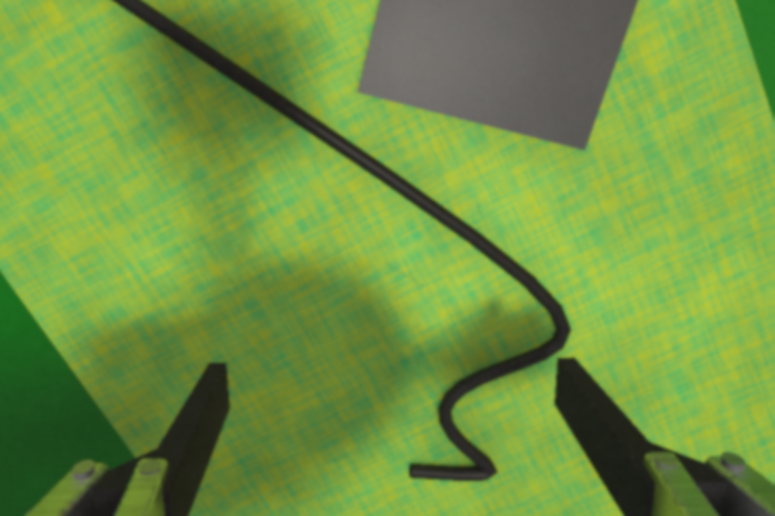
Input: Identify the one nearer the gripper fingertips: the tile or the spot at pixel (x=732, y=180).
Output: the tile
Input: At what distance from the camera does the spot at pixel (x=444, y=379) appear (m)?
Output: 0.249 m
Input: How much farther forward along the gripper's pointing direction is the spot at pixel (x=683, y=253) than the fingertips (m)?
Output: 0.067 m
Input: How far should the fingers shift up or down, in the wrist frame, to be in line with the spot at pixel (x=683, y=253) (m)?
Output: up: 0.023 m
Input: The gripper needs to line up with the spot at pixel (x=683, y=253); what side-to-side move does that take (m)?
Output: right: 0.131 m
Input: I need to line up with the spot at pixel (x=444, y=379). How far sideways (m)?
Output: right: 0.029 m
